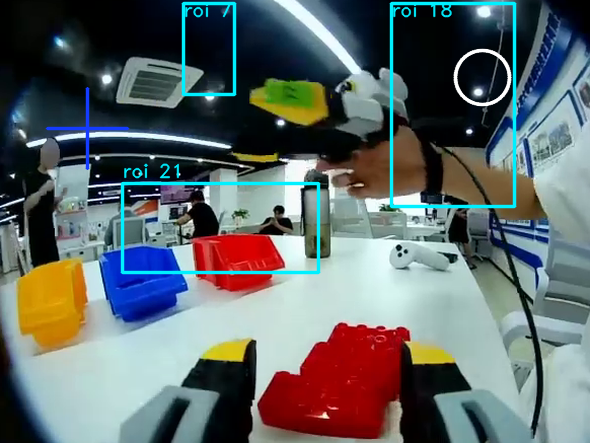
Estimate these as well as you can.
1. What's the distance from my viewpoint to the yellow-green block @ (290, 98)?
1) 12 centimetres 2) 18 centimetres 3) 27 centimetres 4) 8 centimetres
1)
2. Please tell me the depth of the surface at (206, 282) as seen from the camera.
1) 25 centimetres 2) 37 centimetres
2)
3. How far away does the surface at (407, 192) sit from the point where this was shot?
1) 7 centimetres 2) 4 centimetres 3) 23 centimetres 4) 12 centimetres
3)
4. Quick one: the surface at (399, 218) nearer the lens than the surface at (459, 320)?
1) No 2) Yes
1)
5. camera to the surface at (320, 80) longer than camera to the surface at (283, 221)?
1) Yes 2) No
2)
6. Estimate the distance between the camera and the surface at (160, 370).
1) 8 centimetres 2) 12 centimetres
2)
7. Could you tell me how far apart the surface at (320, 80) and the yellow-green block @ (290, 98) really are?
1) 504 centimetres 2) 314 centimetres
2)
